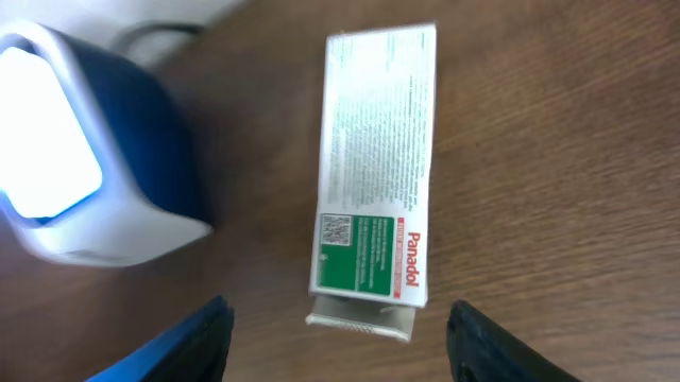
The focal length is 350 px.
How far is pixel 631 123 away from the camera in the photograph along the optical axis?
137mm

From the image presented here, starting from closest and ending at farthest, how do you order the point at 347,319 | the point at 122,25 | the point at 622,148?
the point at 622,148, the point at 347,319, the point at 122,25

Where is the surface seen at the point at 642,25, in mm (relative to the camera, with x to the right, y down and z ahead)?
(125, -67, 140)

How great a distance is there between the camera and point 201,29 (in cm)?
25.2

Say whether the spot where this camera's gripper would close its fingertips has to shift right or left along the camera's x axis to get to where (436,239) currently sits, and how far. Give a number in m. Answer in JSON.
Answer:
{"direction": "right", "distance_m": 0.048}

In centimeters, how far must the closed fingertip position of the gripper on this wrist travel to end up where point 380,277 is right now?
8.1

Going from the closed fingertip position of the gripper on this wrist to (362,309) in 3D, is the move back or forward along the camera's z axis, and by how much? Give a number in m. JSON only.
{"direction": "forward", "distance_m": 0.080}

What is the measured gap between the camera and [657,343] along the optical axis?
12.6cm

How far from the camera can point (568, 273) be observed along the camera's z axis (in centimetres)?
14.0

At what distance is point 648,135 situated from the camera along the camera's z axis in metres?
0.134

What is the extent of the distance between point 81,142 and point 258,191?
0.307 ft

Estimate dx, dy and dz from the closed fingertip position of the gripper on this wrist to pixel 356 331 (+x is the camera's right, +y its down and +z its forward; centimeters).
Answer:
(1.0, 3.8, 8.1)

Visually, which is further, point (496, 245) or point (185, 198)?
point (185, 198)

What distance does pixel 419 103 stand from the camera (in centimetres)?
17.5

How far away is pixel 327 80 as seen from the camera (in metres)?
0.200

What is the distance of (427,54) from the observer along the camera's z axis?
176mm

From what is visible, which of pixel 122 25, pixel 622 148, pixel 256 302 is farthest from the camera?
pixel 122 25

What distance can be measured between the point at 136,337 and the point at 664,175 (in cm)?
31.2

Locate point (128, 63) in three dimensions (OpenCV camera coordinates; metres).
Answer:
(-0.130, -0.079, 0.213)

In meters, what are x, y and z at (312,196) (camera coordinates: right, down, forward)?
(-0.014, 0.004, 0.196)

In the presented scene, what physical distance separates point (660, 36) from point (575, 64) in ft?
0.095

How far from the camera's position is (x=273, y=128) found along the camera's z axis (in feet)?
0.702

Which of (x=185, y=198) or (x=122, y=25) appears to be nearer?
(x=185, y=198)

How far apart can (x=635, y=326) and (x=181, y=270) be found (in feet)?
0.795

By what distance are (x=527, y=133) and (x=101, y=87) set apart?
0.212 meters

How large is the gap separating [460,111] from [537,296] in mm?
89

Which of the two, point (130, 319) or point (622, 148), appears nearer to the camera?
point (622, 148)
